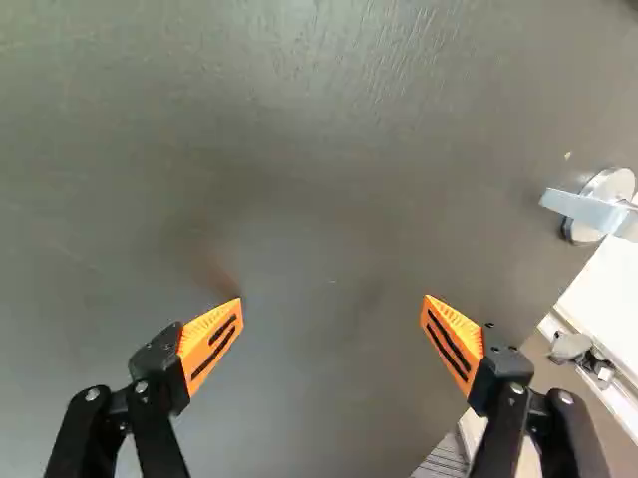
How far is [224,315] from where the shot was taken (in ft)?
0.49

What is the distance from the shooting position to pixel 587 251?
10.34 inches

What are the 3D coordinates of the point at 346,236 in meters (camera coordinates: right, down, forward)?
(0.012, -0.008, 0.160)

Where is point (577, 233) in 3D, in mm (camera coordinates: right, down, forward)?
(245, -14, 227)

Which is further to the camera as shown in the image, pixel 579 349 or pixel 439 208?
pixel 579 349

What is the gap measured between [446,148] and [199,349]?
19.2 cm

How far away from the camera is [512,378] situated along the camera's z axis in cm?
10.9

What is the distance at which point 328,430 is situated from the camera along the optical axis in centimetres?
26.6

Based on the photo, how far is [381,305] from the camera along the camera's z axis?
0.656 feet

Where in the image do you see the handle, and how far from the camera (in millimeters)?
[588, 211], 171 millimeters

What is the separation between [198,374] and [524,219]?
0.908 ft

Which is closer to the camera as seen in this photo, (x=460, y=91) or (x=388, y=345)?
(x=460, y=91)

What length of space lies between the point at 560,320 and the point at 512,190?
2.331 feet

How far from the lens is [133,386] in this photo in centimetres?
9.9

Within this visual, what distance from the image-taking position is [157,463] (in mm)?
75

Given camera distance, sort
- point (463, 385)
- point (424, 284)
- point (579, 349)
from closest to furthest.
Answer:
point (463, 385) → point (424, 284) → point (579, 349)

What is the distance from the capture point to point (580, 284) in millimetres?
622

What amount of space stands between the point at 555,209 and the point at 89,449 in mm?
304
